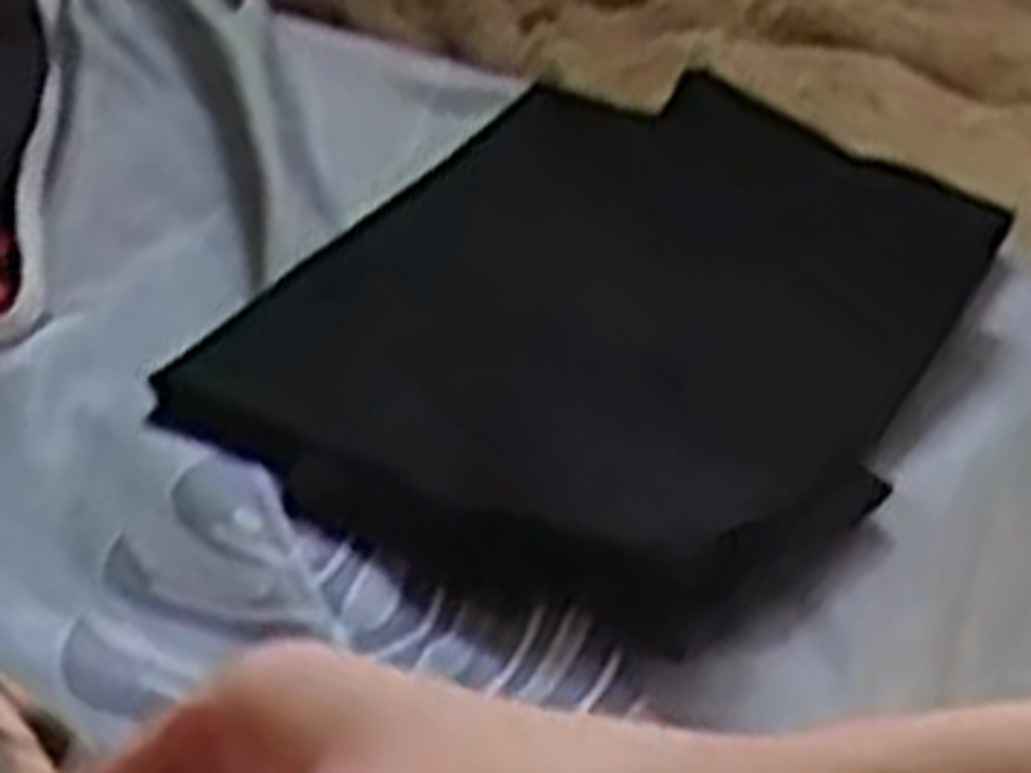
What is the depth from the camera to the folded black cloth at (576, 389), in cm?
86.9
